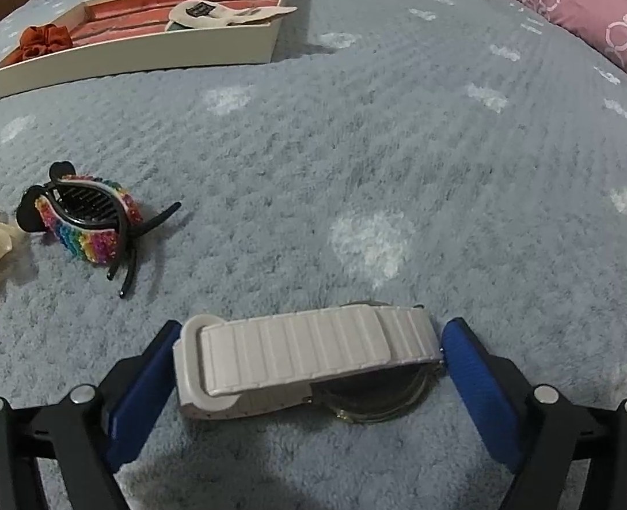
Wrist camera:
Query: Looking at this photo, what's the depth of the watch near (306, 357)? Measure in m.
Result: 0.090 m.
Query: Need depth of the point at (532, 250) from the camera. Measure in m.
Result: 0.145 m.
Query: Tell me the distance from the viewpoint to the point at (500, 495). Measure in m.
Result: 0.085 m.
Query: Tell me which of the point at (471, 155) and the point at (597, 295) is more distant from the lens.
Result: The point at (471, 155).
